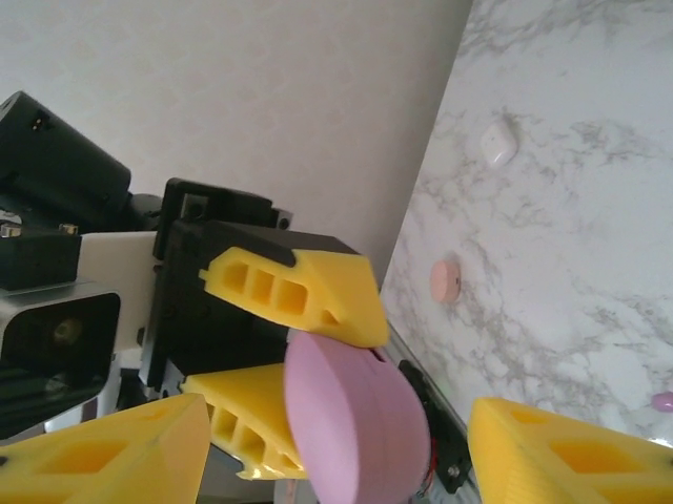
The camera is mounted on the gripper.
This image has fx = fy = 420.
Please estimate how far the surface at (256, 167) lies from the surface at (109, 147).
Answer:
21.7cm
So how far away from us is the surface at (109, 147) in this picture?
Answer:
61.0cm
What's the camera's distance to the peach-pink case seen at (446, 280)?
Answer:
56.2cm
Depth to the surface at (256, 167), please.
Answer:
69.0cm
